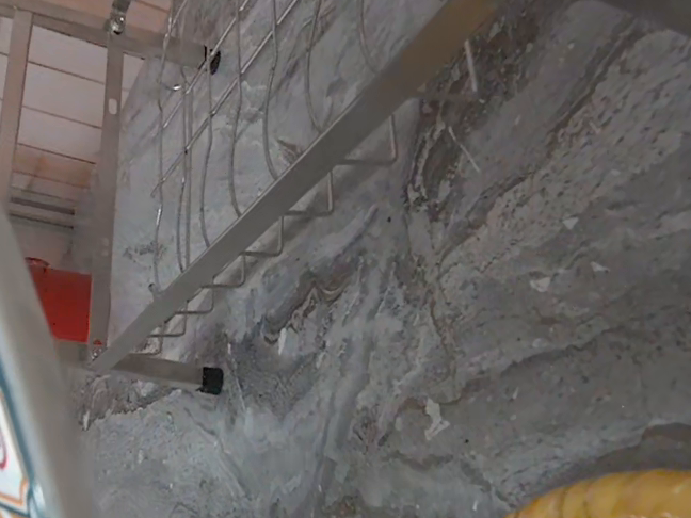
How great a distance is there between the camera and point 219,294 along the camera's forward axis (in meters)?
0.461

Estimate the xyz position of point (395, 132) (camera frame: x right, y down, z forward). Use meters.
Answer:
(0.017, -0.051, 0.335)

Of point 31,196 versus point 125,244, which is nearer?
point 125,244

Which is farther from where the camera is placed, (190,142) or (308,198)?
(190,142)

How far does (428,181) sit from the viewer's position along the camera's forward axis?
1.022ft

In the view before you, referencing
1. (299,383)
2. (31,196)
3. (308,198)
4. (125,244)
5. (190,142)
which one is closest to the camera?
(299,383)

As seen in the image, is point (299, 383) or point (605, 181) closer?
point (605, 181)

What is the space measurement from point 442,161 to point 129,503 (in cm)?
37.2

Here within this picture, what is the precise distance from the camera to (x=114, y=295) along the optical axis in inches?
26.25

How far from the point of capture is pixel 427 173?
0.312 meters

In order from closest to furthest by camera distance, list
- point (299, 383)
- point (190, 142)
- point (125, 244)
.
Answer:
point (299, 383)
point (190, 142)
point (125, 244)

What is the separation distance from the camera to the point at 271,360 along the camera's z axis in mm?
390

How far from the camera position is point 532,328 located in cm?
25.6

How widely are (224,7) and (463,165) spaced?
0.311 metres

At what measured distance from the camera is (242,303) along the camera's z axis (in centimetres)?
42.9

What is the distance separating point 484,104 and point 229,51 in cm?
27.0

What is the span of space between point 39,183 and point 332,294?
67.1cm

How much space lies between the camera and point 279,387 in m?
0.377

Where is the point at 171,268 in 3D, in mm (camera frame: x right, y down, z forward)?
(-137, 6, 548)

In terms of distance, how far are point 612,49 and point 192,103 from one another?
14.74 inches

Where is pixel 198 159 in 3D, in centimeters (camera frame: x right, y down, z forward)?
(-11.1, -7.0, 53.1)

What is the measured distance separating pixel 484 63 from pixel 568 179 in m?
0.064

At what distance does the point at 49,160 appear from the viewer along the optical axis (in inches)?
33.59
